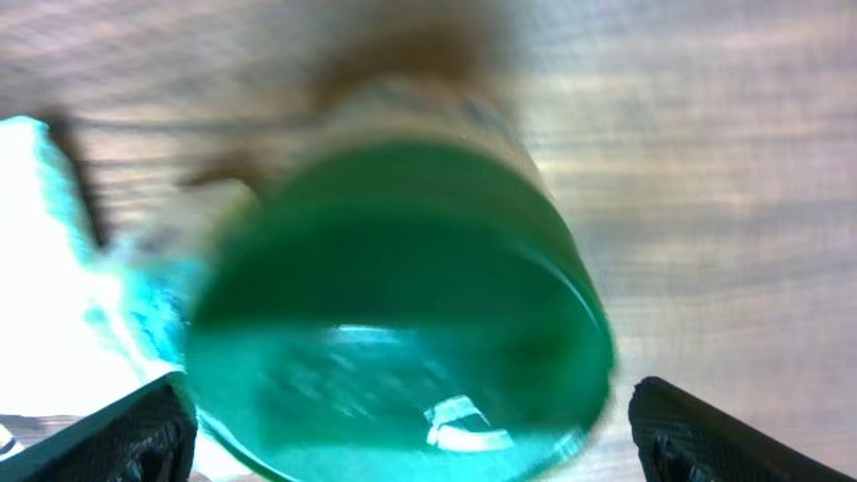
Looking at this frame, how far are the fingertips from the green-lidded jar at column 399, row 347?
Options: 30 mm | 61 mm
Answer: 30 mm
